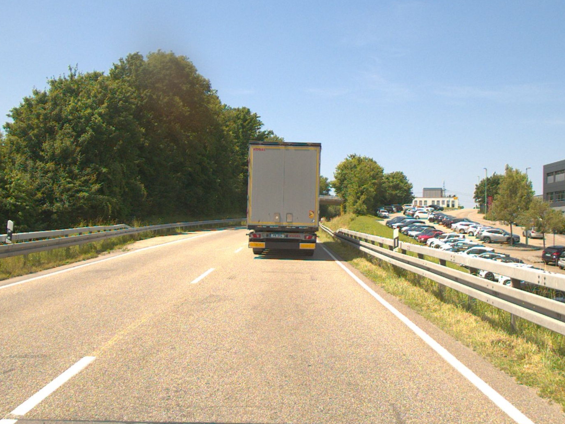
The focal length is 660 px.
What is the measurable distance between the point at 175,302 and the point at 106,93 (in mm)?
40122

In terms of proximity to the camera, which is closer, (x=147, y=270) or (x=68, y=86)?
(x=147, y=270)

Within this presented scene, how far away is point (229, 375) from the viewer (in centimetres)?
659

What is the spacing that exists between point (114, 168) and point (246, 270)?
30.1 m

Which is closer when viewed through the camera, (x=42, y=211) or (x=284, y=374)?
(x=284, y=374)

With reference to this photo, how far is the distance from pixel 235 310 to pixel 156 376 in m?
4.85

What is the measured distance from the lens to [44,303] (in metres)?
11.9

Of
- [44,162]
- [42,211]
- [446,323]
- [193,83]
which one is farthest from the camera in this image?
[193,83]

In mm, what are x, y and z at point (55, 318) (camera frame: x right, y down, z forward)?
(-3469, 1553, 10102)

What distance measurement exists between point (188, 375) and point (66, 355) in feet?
5.64

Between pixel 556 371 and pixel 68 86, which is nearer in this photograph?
pixel 556 371

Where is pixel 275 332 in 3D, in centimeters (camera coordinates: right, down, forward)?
(-10, 158, 910)

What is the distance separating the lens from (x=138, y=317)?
1019 centimetres

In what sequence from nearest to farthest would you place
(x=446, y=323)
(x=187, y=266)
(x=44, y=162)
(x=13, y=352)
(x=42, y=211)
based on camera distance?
1. (x=13, y=352)
2. (x=446, y=323)
3. (x=187, y=266)
4. (x=42, y=211)
5. (x=44, y=162)

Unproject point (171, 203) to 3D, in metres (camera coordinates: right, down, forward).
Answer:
(-10.32, -0.75, 61.85)

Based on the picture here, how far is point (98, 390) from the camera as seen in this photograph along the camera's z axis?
606 cm

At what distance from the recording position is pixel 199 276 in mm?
17179

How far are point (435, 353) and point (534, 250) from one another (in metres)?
70.3

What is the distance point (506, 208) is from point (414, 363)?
71.7m

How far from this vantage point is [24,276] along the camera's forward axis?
16.8m

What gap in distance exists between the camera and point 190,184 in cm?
7700

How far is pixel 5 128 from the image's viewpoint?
145ft

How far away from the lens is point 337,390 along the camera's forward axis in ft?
19.9
